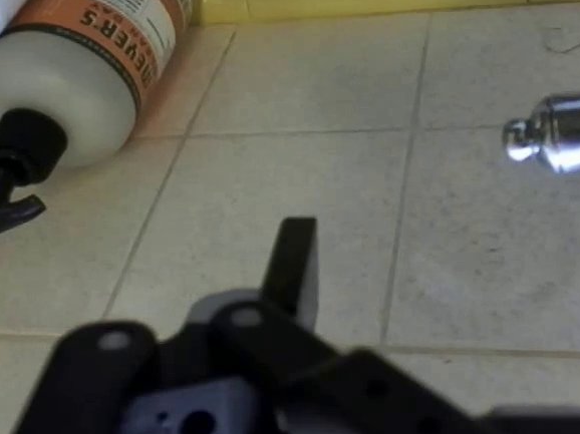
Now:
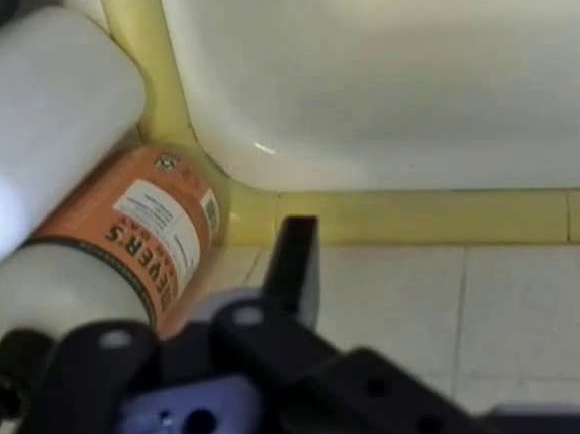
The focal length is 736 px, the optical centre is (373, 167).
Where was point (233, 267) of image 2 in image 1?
[211, 45]
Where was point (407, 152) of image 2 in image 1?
out of view
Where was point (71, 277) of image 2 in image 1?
[54, 61]
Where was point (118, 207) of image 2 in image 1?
out of view
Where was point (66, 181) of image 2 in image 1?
out of view
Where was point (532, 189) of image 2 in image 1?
out of view
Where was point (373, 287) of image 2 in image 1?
[342, 57]
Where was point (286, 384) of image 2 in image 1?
on the gripper
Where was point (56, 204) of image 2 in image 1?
out of view
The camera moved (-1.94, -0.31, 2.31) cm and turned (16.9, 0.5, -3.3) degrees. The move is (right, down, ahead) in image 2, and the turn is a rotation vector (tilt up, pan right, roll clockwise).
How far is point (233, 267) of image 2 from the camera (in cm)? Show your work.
Match in image 1: (211, 45)
Lens distortion: small
Without the rotation = (211, 45) rotated by (-16.9, -0.5, 3.3) degrees = (206, 254)
Parallax in x = 206 - 233 = -27 px
Pixels from centre = 206 - 373 = -167 px
Depth = (focal length × move right - pixels from centre × move ahead) / parallax = (736 × (-1.94) - (-167) × 2.31) / (-27) = (-1427.84 - (-385.77)) / (-27) = -1042.07 / (-27) = 38.6 cm
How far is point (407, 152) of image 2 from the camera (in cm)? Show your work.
Match in image 1: out of view, so can't triangulate
Estimated depth ≈ 38.7 cm
